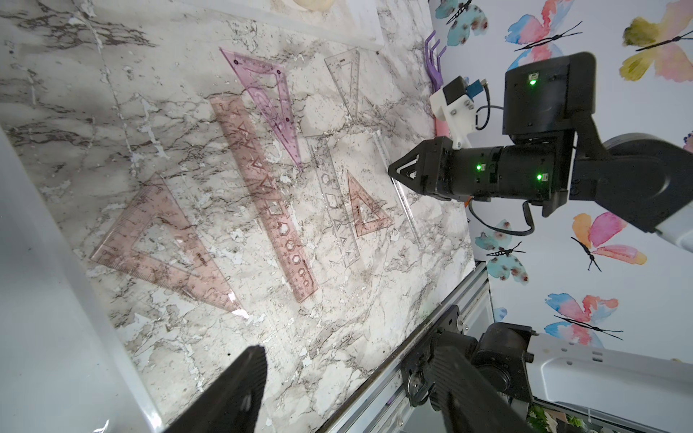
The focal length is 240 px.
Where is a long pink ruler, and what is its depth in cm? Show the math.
Pixel: (229, 109)
Edge pixels: (253, 201), (279, 190)
Apparent size = √((279 − 253)² + (201 − 190)²) = 28 px
Physical size ≈ 2.9 cm
Distance from the camera = focal length × physical size ÷ apparent size = 240 × 2.9 ÷ 28 = 24.9 cm
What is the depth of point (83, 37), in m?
0.172
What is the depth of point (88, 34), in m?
0.173
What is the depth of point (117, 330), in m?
0.170
